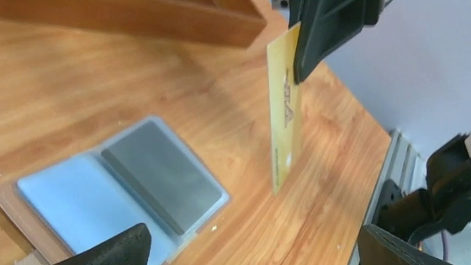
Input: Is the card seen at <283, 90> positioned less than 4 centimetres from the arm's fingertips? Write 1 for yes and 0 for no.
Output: 0
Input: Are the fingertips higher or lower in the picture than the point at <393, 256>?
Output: higher
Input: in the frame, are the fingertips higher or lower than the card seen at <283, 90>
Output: lower
